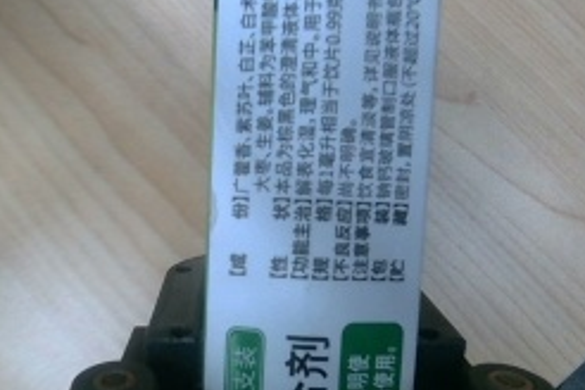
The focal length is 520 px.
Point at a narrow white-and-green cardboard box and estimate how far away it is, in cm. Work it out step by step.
Pixel: (326, 53)
Edges: (207, 272), (418, 279)
Size in the image = √((418 − 207)² + (279 − 272)²) = 211 px
Real size ≈ 2.9 cm
Distance = focal length × real size / size in the image = 520 × 2.9 / 211 = 7.1 cm
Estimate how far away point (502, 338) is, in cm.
20.7
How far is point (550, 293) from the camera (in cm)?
20.6
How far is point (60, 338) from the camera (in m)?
0.202
